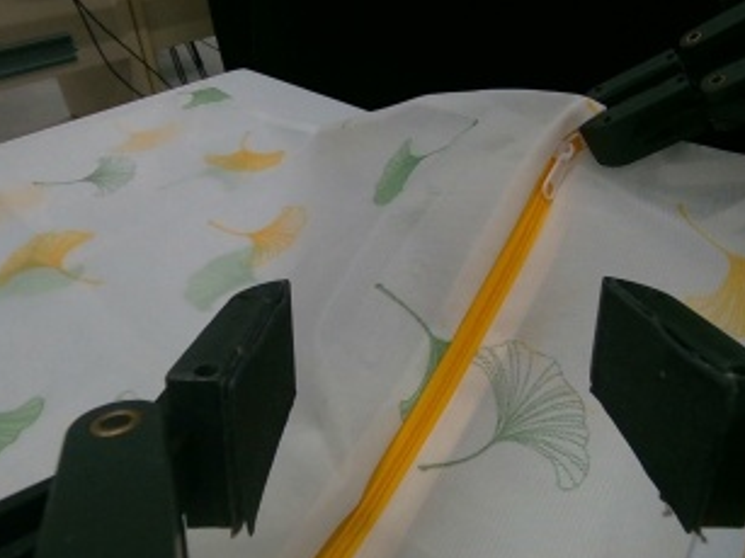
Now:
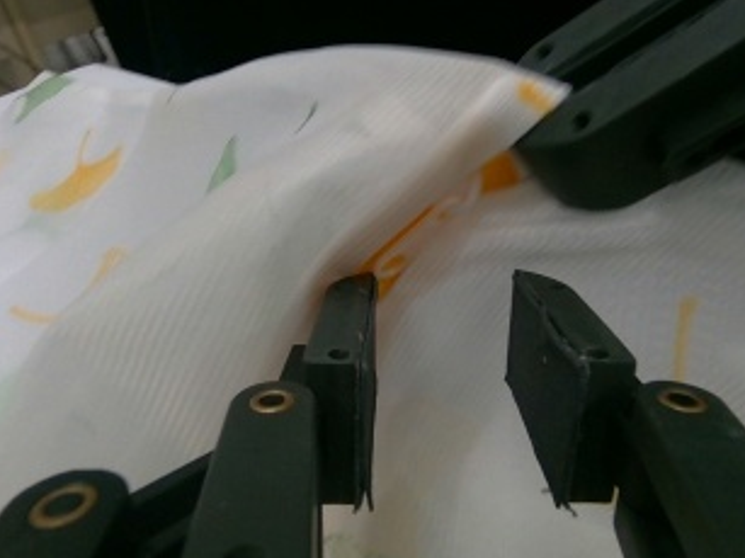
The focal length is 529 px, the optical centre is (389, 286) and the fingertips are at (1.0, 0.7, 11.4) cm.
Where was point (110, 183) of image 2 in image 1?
[276, 169]
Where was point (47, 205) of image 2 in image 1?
[221, 165]
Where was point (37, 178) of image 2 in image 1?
[209, 146]
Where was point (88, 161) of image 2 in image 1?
[251, 150]
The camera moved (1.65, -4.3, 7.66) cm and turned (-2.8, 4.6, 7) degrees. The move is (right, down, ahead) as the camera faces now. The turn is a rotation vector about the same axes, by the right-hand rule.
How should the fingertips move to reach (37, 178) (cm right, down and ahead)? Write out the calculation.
In image 1: (209, 146)
Lens distortion: small
Corrected for the turn = (209, 146) rotated by (2.8, -4.6, -7) degrees = (139, 140)
Parallax in x = 139 − 37 = 102 px
Pixels from centre = 139 − 389 = -250 px
Depth = (focal length × move right − pixels from centre × move ahead) / parallax = (529 × 1.65 − (-250) × 7.66) / 102 = (872.85 − (-1915)) / 102 = 2787.85 / 102 = 27.3 cm
Right of the camera ≈ -18.3 cm
Down from the camera ≈ -5.7 cm
Offset = (right, down, depth) − fingertips = (-18.3, -5.7, 27.3) − (1.0, 0.7, 11.4) = (-19.3, -6.4, 15.9) cm
Would closing now pinch that exact spot? no
